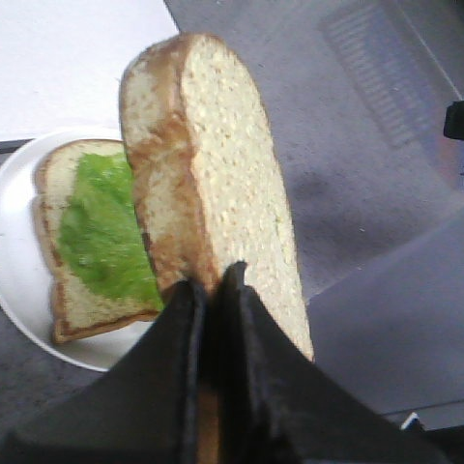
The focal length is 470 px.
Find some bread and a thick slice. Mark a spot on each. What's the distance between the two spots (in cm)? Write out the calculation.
Bread: at (213, 207), depth ≈ 12.4 cm
Thick slice: at (88, 304), depth ≈ 29.4 cm
Gap in the image plane ≈ 9.9 cm
Depth gap = 29.4 - 12.4 = 17.0 cm
Distance = √(gap in the image plane² + depth gap²) = √(9.9² + 17.0²) = 19.7 cm
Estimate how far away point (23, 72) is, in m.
0.373
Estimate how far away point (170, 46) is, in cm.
12.9
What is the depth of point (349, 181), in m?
0.574
